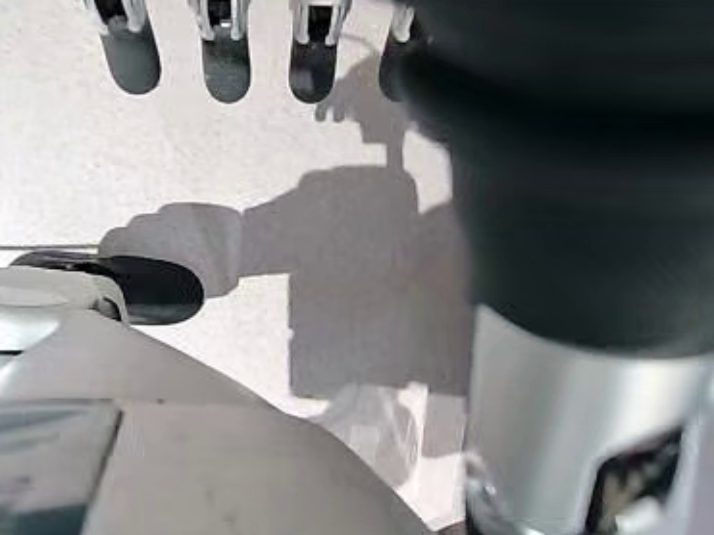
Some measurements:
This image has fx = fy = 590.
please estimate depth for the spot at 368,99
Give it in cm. The camera is 74.0 cm from the spot at 368,99.
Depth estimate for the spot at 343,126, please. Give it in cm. 72.8 cm or so.
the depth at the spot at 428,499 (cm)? Roughly 79.5 cm from the viewpoint.
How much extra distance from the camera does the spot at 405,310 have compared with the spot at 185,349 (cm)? The spot at 405,310 is 10.6 cm farther back.
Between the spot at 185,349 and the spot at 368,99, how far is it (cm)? Around 38.2 cm.
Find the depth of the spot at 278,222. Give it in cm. Close to 69.9 cm.
